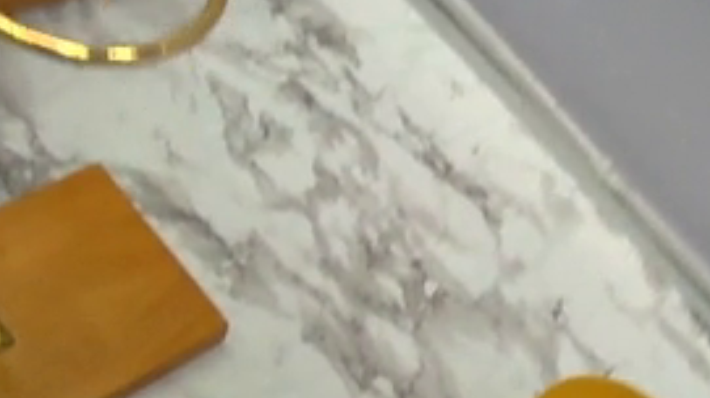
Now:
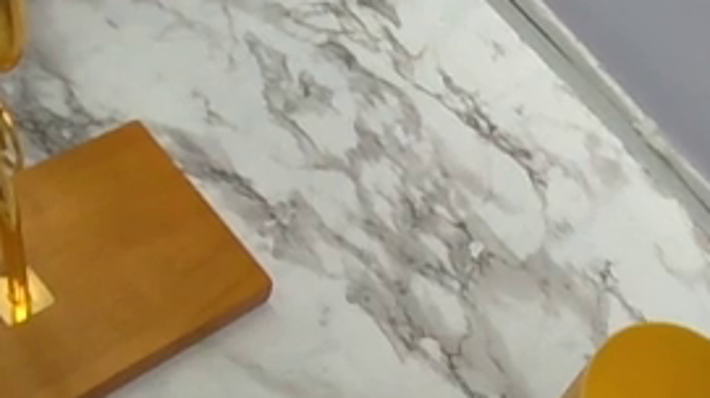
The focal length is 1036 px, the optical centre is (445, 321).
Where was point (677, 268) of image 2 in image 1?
[628, 306]
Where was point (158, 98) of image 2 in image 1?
[120, 138]
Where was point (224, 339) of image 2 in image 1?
[180, 378]
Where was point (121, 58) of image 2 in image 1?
[84, 99]
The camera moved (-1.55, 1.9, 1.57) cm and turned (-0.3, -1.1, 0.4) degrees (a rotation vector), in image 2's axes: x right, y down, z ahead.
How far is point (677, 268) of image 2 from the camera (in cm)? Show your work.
Same point in image 1: (628, 306)
Lens distortion: small
Corrected for the turn = (628, 306) rotated by (0.3, 1.1, -0.4) degrees = (648, 299)
Disparity in y = 299 - 268 = 31 px
Pixels from centre = 299 - 321 = -22 px
Depth = (focal length · move down - pixels from centre · move ahead) / disparity = (1036 · 1.9 - (-22) · 1.57) / 31 = (1968.4 - (-34.54)) / 31 = 2002.94 / 31 = 64.6 cm
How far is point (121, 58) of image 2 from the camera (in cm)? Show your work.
Same point in image 1: (84, 99)
Lens distortion: small
Corrected for the turn = (84, 99) rotated by (0.3, 1.1, -0.4) degrees = (104, 97)
Disparity in y = 97 - 58 = 39 px
Pixels from centre = 97 - 321 = -224 px
Depth = (focal length · move down - pixels from centre · move ahead) / disparity = (1036 · 1.9 - (-224) · 1.57) / 39 = (1968.4 - (-351.68)) / 39 = 2320.08 / 39 = 59.5 cm
